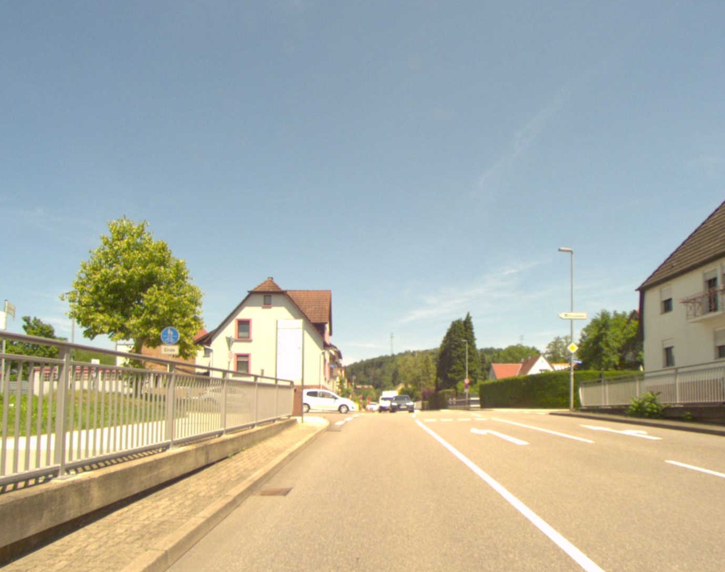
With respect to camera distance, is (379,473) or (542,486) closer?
(542,486)

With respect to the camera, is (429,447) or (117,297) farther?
(117,297)

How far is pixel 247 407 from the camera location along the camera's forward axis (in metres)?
10.7

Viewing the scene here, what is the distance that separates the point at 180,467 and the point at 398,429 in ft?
36.8

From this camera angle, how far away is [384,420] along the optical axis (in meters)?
21.9

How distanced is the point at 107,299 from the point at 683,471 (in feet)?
69.3

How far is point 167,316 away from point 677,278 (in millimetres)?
24352

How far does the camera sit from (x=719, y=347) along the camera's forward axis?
21188mm

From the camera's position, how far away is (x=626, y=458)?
888cm

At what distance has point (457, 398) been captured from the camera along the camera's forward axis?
60848 millimetres

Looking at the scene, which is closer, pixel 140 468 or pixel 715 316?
pixel 140 468

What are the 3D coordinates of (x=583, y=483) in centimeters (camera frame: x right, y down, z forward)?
(344, 303, 692)

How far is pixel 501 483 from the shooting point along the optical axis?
709cm

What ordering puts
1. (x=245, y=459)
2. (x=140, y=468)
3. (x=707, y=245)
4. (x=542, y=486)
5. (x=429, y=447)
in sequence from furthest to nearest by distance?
(x=707, y=245) → (x=429, y=447) → (x=245, y=459) → (x=542, y=486) → (x=140, y=468)

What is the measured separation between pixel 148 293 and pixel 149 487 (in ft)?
52.8

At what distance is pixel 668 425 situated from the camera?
14030 mm

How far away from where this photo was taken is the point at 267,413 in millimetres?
12689

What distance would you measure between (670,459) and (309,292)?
37329 mm

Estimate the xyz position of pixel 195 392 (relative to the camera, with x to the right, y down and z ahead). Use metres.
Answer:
(-2.73, 1.74, 7.71)

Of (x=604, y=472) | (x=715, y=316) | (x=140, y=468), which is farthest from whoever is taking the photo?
(x=715, y=316)

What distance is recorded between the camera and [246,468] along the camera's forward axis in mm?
8436

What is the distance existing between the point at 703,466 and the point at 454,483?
4.65m

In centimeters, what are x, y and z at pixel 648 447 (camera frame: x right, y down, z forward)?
(665, 373, 1050)
